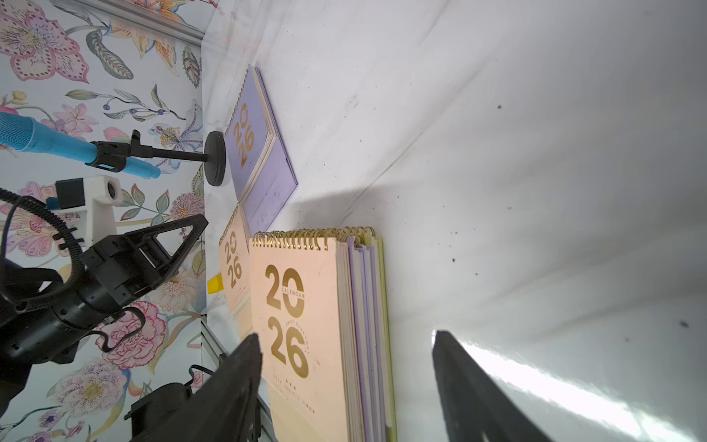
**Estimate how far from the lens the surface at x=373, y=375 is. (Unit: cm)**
17.7 centimeters

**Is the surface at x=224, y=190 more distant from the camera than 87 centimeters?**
no

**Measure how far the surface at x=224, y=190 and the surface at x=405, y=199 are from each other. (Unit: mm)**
447 millimeters

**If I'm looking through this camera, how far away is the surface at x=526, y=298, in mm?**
130 millimeters

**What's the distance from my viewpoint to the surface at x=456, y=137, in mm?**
157 millimeters

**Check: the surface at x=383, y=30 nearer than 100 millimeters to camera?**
no

